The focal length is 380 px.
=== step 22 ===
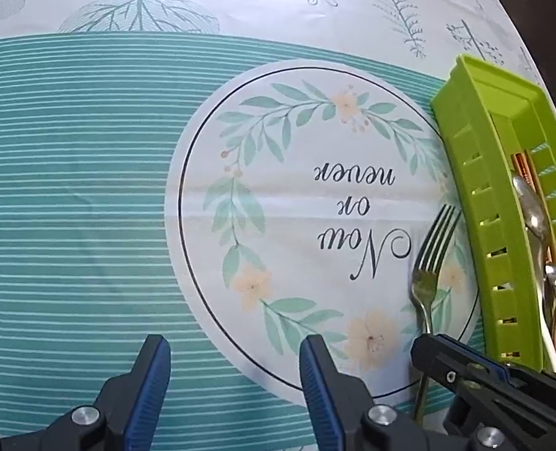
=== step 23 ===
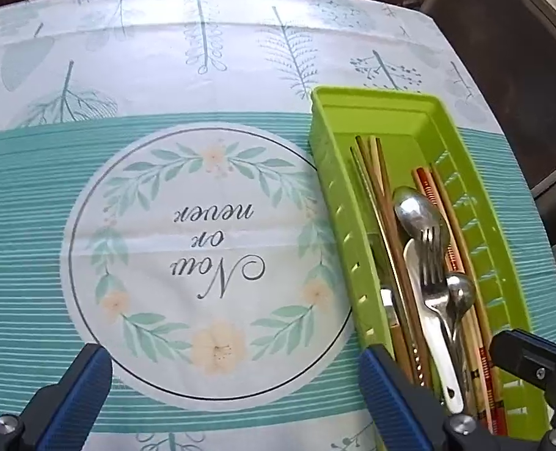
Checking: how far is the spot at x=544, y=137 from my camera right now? 55.1cm
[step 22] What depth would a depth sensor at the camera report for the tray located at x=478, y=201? 21.3cm
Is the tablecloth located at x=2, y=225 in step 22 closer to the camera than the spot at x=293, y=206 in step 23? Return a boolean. true
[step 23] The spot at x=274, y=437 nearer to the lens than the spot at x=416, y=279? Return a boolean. true
